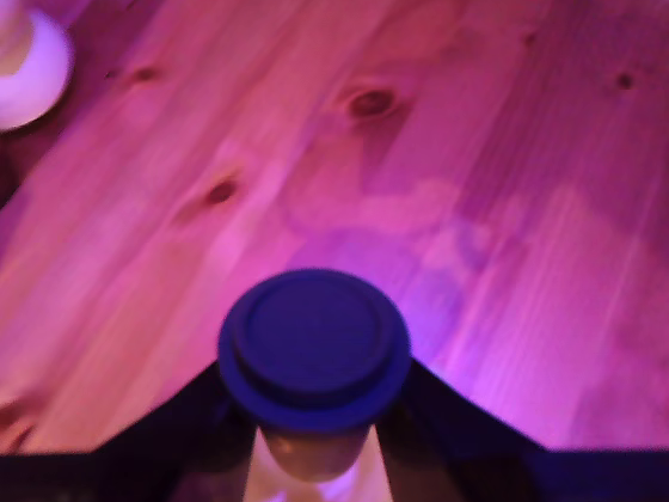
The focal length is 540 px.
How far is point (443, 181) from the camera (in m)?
0.304
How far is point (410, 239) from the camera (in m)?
0.293
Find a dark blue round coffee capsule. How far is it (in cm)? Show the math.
Position in the image: (314, 360)
Endpoints: (219, 350), (409, 350)
Size in the image = 409 - 219 = 190 px
Actual size ≈ 3.1 cm
Distance = focal length * actual size / size in the image = 540 * 3.1 / 190 = 8.8 cm
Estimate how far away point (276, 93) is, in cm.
33.1
